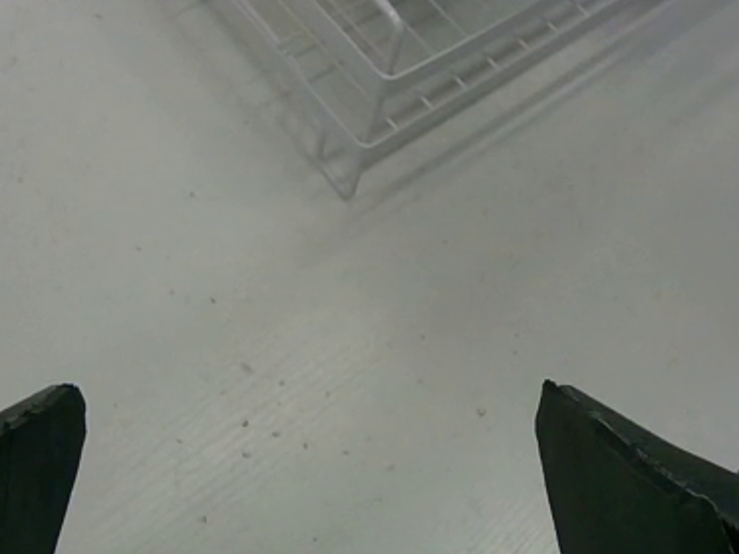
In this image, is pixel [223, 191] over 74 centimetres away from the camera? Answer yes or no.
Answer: No.
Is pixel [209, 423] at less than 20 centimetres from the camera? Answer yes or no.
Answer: No.
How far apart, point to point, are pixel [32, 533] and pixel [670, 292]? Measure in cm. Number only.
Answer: 41.2
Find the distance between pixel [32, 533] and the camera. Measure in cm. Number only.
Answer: 12.7
